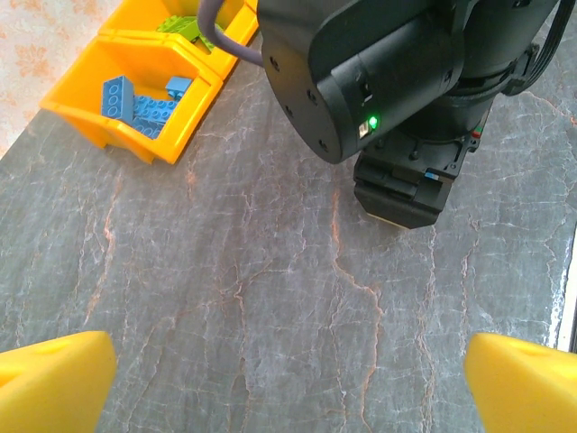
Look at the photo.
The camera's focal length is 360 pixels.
Query: Should someone behind the camera, looking the same way, grab the blue lego at 117,89 with their left or right hand to avoid reaching across their body?
Result: left
Query: Hooking the blue lego at 117,89 and towing it leftward across the picture would take it which way, away from the centre or toward the centre?
Result: away from the centre
Query: As a diptych made by cutting this image in two, which panel omits the orange-yellow bin at 149,62, right or left?
Result: right
